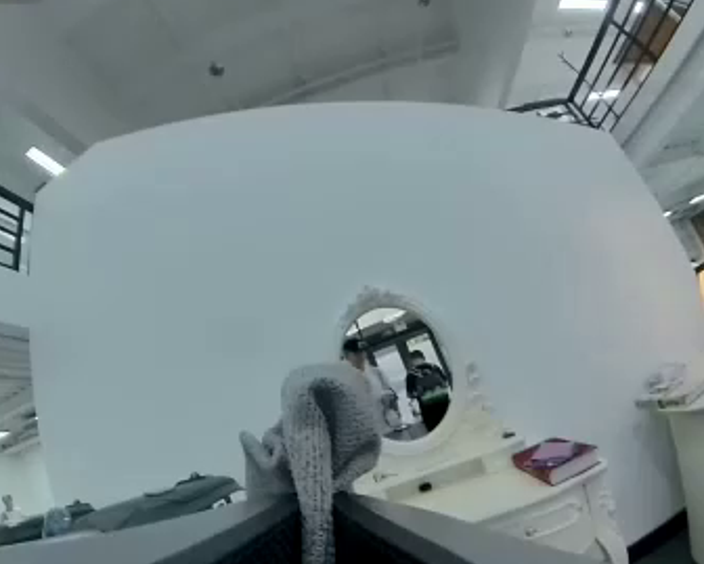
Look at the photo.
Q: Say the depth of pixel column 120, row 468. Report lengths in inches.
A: Roughly 48.9 inches from the viewpoint.
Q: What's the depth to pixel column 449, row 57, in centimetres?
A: It's roughly 459.5 centimetres from the lens.
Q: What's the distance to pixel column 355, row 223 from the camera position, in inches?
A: About 59.5 inches.
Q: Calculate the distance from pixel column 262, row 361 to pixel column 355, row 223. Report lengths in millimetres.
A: The distance is about 773 millimetres.
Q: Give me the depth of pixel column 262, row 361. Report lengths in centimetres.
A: Close to 133.7 centimetres.
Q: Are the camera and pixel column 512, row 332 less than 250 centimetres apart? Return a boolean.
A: True
